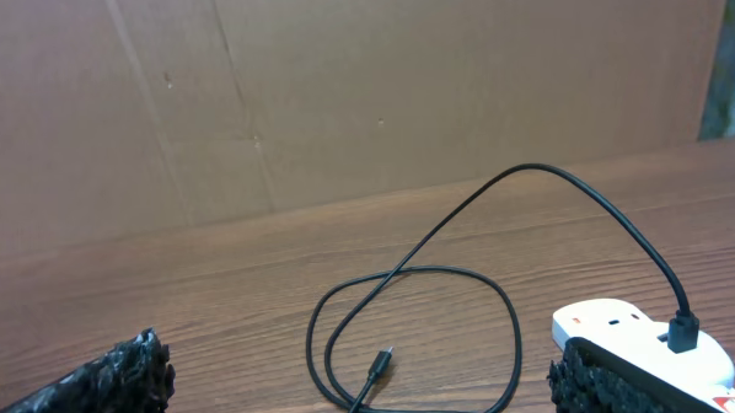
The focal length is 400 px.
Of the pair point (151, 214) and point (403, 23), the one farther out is point (151, 214).
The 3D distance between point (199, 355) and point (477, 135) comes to 47.1 cm.
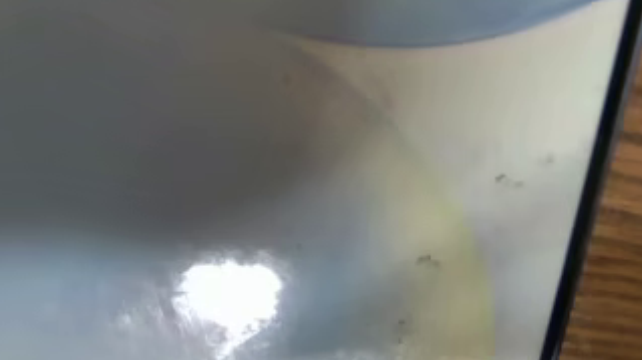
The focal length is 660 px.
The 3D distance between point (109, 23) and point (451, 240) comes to 4.3 cm.
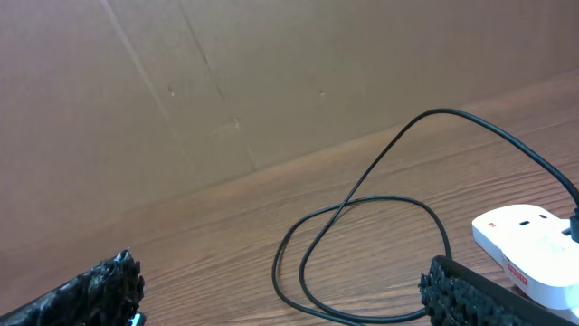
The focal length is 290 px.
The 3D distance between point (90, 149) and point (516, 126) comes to 84.9 cm.
